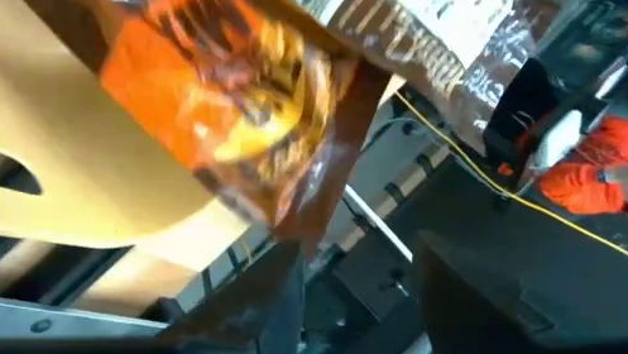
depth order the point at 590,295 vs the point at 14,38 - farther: the point at 590,295
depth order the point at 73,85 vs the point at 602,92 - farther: the point at 602,92
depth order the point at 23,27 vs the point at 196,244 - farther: the point at 196,244
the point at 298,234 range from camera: 0.140 m
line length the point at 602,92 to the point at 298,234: 1.436 m
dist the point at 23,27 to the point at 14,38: 0.005 m
